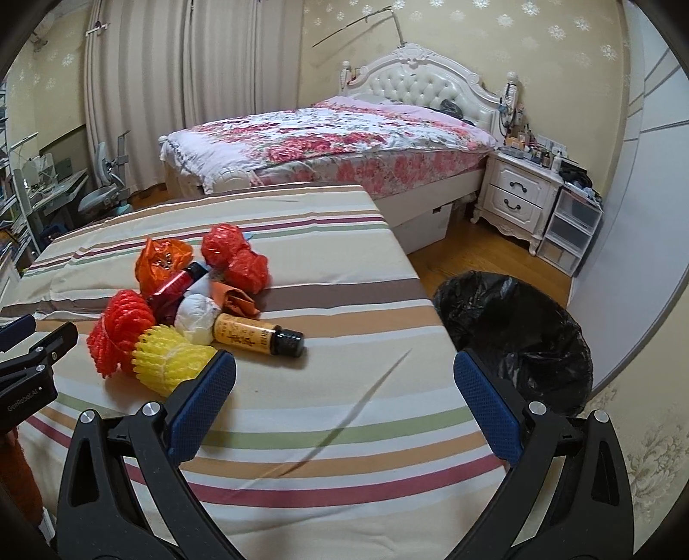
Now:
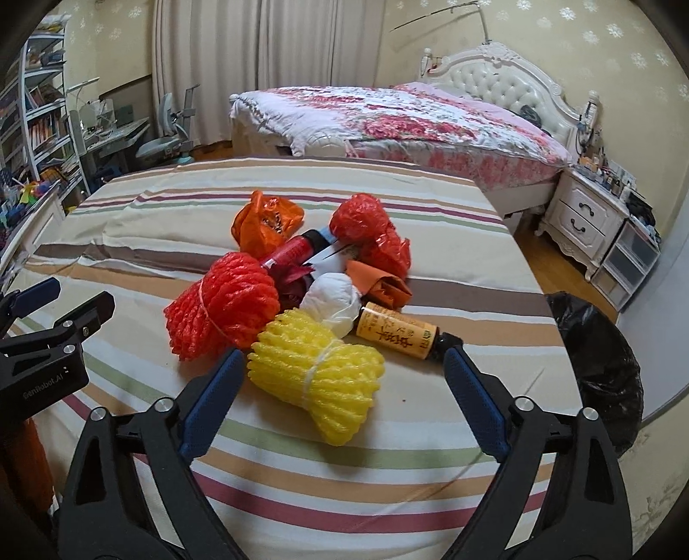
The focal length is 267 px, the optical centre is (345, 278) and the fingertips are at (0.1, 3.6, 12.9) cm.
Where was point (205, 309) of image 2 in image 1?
[106, 332]
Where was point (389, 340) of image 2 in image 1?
[238, 342]
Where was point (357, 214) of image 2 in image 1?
[211, 244]
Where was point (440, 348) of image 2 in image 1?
[279, 344]
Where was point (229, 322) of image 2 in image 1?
[119, 339]
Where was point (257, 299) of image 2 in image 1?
[133, 320]
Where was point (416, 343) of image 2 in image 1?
[257, 341]
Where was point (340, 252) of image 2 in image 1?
[211, 277]
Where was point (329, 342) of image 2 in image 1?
[177, 345]
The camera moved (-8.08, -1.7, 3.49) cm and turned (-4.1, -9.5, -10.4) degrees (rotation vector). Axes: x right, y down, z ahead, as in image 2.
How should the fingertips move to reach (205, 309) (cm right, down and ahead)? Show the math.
In image 1: (106, 332)
Lens distortion: large, but it mostly cancels out here
With the camera's turn undone = (106, 332) rotated by (4.1, 9.5, 10.4) degrees = (174, 273)
Parallax in y = 273 − 309 = -36 px
Pixels from centre = 273 − 278 = -5 px
Depth = (focal length × move down − pixels from centre × move ahead) ÷ parallax = (267 × (-1.7) − (-5) × 3.49) ÷ (-36) = (-453.9 − (-17.45)) ÷ (-36) = -436.45 ÷ (-36) = 12.1 cm
Right of the camera ≈ -7.1 cm
Down from the camera ≈ 1.6 cm
Offset = (right, down, depth) − fingertips = (-7.1, 1.6, 12.1) − (0.1, 3.6, 12.9) = (-7.2, -2.0, -0.8) cm
Between the fingers? no
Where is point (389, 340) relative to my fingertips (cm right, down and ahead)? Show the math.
In image 1: (238, 342)
Lens distortion: too large to triangulate
Depth by eye ≈ 16.0 cm
Right of the camera ≈ 2.7 cm
Down from the camera ≈ 3.9 cm
Offset = (right, down, depth) − fingertips = (2.7, 3.9, 16.0) − (0.1, 3.6, 12.9) = (2.6, 0.3, 3.1) cm
Between the fingers? no
